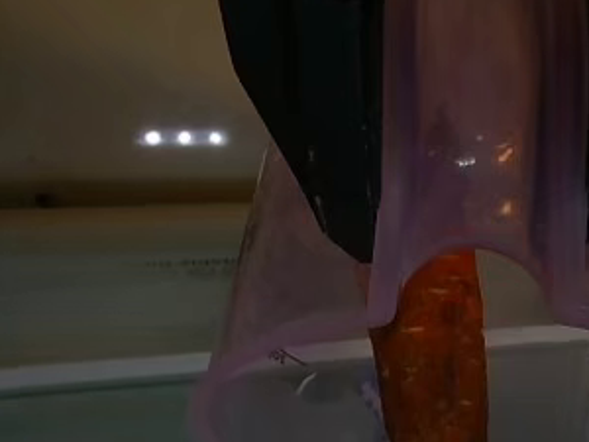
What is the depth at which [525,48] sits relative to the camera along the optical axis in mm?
88

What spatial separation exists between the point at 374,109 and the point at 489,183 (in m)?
0.020

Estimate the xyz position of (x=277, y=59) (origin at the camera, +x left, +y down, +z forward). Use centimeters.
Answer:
(0.1, -1.4, 7.4)

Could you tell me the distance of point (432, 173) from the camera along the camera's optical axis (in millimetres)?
91

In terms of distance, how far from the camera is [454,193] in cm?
9.1

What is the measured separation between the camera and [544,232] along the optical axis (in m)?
0.089

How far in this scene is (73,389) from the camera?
45.1 centimetres

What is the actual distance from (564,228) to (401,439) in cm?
4.8

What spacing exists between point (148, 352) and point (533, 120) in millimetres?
408

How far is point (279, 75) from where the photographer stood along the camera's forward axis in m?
0.075

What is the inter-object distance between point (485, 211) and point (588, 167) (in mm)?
13

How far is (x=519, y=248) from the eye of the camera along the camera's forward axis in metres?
0.091

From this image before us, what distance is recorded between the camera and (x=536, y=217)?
0.090m

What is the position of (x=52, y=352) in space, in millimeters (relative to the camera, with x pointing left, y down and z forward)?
(138, 76, 463)

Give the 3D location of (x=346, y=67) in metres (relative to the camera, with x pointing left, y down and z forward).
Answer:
(-0.005, -0.014, 0.073)

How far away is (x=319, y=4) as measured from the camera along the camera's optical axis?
6.9 cm
